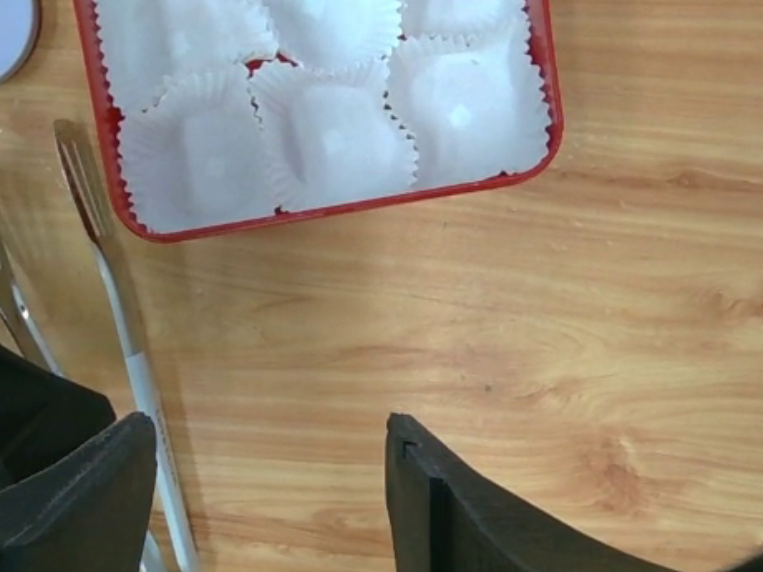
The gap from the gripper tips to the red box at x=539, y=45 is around 22cm.
